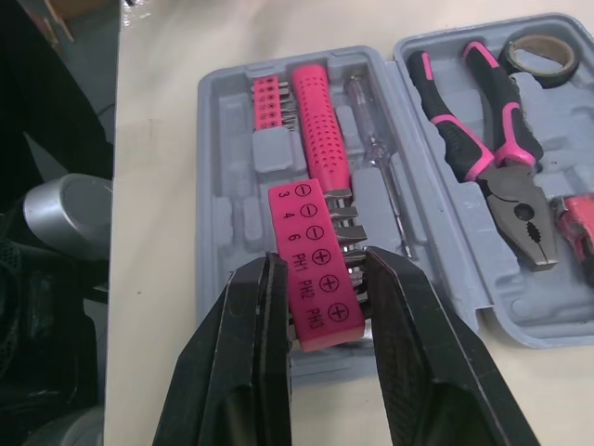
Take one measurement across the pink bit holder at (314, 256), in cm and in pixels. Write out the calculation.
Real size: about 4.8 cm
Edges: (298, 182), (334, 345)
Apparent size = sqrt((334 - 298)^2 + (345 - 182)^2) = 167 px
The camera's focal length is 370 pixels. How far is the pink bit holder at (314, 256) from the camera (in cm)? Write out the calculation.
Distance from the camera = focal length * real size / apparent size = 370 * 4.8 / 167 = 10.6 cm
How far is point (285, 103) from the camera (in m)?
0.232
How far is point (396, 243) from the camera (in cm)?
17.9
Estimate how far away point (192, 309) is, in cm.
19.0
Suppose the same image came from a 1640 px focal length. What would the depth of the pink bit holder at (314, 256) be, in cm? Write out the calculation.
Distance from the camera = focal length * real size / apparent size = 1640 * 4.8 / 167 = 47.1 cm
